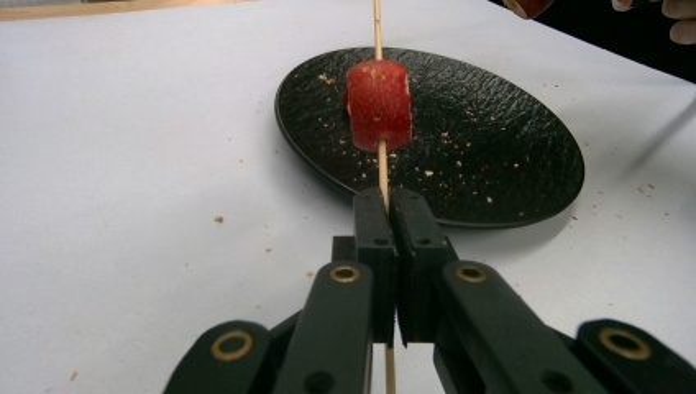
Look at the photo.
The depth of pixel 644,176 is 26.8 cm.
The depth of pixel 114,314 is 14.1 cm.
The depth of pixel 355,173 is 19.8 cm.
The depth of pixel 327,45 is 35.7 cm.
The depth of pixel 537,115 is 27.0 cm.
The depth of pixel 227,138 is 23.1 cm.
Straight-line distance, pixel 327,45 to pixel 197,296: 28.7 cm.
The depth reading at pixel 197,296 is 15.1 cm.
